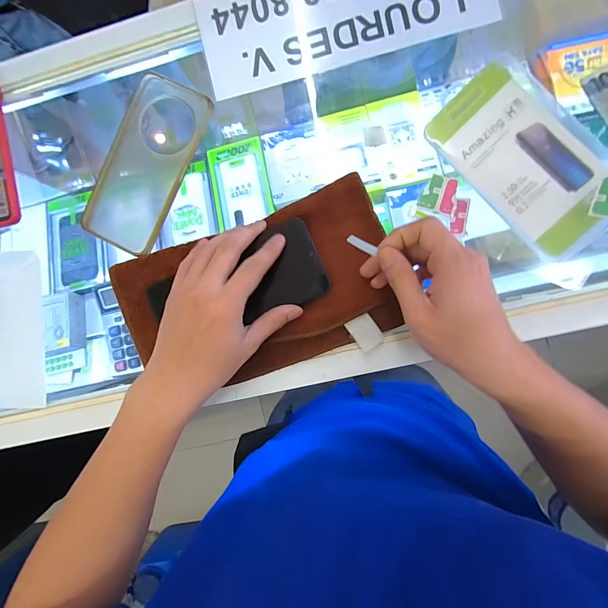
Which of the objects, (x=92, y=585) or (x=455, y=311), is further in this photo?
(x=92, y=585)

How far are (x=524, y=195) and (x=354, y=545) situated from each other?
323 mm

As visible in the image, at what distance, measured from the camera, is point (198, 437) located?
3.042 ft

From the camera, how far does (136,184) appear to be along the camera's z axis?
63.7cm

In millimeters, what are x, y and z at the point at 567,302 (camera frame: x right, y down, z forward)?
(241, -2, 304)

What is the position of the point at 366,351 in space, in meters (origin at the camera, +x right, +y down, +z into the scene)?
(0.059, 0.045, 0.315)

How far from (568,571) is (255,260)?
0.937 feet

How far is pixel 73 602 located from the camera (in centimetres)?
25.4

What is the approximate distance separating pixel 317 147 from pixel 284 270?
363 millimetres

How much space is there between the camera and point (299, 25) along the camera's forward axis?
32.9 cm

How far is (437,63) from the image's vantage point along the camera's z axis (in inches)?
23.36

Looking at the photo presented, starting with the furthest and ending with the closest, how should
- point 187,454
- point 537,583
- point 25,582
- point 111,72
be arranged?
point 187,454 > point 111,72 > point 25,582 > point 537,583

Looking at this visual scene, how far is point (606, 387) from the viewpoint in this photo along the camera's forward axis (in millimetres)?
1392

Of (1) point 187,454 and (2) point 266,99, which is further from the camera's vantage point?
(1) point 187,454

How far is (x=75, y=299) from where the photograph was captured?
0.60 m

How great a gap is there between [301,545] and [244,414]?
794 millimetres

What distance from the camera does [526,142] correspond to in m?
0.30

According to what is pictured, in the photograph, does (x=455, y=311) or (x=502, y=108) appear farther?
(x=502, y=108)

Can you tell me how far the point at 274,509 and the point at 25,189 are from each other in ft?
2.34

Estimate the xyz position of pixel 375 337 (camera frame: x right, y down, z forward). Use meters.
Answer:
(0.068, 0.032, 0.315)

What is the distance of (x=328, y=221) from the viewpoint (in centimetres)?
31.4

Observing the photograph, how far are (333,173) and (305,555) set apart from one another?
1.722ft

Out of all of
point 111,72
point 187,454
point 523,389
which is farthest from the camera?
point 187,454
